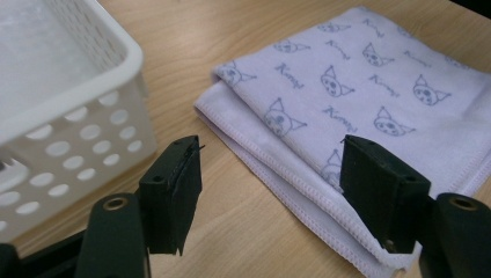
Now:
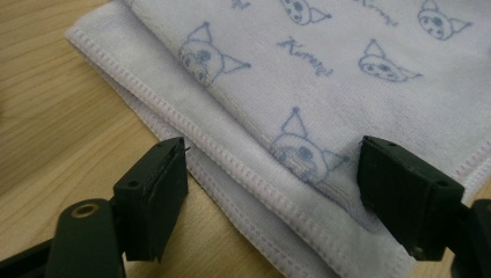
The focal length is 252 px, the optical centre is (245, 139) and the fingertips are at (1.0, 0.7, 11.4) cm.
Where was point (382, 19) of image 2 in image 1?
[389, 92]
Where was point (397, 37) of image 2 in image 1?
[399, 104]
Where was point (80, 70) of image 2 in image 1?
[195, 123]
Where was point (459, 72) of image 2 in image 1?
[441, 127]
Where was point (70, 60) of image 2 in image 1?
[188, 118]
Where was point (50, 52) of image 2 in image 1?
[176, 112]
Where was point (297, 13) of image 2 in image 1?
[332, 89]
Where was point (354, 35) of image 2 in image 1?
[370, 103]
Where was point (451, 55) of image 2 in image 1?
[436, 115]
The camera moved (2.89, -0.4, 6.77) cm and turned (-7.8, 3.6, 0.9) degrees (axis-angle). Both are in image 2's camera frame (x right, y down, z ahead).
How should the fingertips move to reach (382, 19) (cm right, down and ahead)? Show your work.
Match in image 1: (389, 92)
Lens distortion: small
Without the rotation = (389, 92) rotated by (7.8, -3.6, -0.9) degrees = (372, 55)
Shift in y = 55 - 19 = 36 px
Pixels from centre = 55 - 139 = -84 px
Depth = (focal length · move down - pixels from centre · move ahead) / shift = (252 · (-0.4) - (-84) · 6.77) / 36 = (-100.8 - (-568.68)) / 36 = 467.88 / 36 = 13.0 cm
Right of the camera = (x - centre x) · depth / focal length = (382 - 245) · 13.0 / 252 = 7.1 cm
Down from the camera = (y - centre y) · depth / focal length = (19 - 139) · 13.0 / 252 = -6.2 cm
Offset = (right, down, depth) - fingertips = (7.1, -6.2, 13.0) - (1.0, 0.7, 11.4) = (6.1, -6.9, 1.6) cm
Between the fingers? no
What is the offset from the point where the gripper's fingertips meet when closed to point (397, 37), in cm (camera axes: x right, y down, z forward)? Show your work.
Match in image 1: (399, 104)
Lens distortion: small
Without the rotation = (399, 104) rotated by (7.8, -3.6, -0.9) degrees = (381, 68)
Shift in y = 68 - 37 = 31 px
Pixels from centre = 68 - 139 = -71 px
Depth = (focal length · move down - pixels from centre · move ahead) / shift = (252 · (-0.4) - (-71) · 6.77) / 31 = (-100.8 - (-480.67)) / 31 = 379.87 / 31 = 12.3 cm
Right of the camera = (x - centre x) · depth / focal length = (397 - 245) · 12.3 / 252 = 7.4 cm
Down from the camera = (y - centre y) · depth / focal length = (37 - 139) · 12.3 / 252 = -5.0 cm
Offset = (right, down, depth) - fingertips = (7.4, -5.0, 12.3) - (1.0, 0.7, 11.4) = (6.4, -5.7, 0.9) cm
Between the fingers? no
